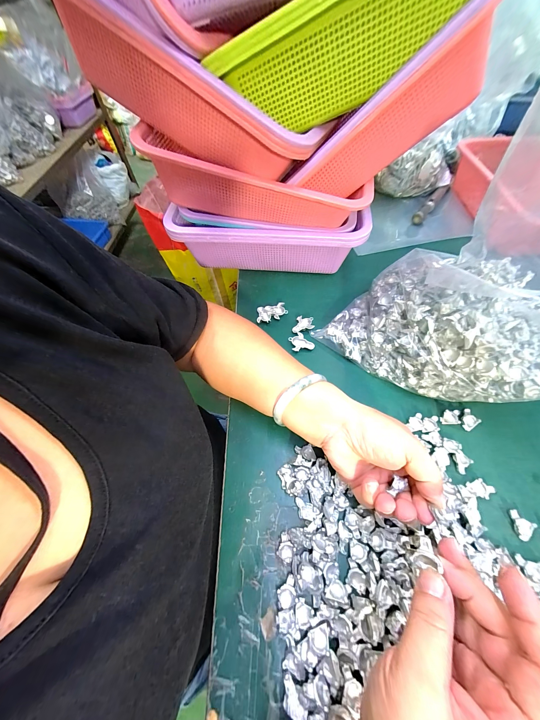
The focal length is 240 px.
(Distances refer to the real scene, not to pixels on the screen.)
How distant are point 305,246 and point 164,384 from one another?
269 millimetres

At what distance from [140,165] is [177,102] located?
262.7 cm

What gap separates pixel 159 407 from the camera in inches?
7.27

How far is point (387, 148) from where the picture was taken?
280mm

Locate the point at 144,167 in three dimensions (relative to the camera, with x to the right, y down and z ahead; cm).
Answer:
(-111.1, -170.5, 215.0)

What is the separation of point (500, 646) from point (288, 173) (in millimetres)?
431

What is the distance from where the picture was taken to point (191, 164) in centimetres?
27.5

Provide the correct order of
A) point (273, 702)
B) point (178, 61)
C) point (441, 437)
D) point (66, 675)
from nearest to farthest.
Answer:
point (66, 675), point (273, 702), point (178, 61), point (441, 437)

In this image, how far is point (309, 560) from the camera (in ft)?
0.732

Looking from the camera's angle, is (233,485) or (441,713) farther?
(233,485)

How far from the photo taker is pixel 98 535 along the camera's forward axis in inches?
5.50

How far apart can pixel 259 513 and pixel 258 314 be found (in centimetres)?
26.2

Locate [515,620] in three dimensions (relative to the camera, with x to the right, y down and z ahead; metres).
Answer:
(0.129, 0.137, 0.128)

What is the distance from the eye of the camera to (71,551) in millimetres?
135

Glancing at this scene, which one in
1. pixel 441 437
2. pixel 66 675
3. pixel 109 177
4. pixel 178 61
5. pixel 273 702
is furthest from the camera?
pixel 109 177

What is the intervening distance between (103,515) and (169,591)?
0.219 ft

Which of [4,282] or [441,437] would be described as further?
[441,437]

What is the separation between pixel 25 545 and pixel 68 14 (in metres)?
0.424

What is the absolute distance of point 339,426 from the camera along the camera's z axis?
21.2 cm

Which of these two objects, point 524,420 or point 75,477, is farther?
point 524,420

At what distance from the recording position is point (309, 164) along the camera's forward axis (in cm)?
28.3

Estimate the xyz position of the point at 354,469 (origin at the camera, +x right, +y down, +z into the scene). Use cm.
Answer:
(7.3, 9.5, 21.1)

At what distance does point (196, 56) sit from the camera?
0.694 feet
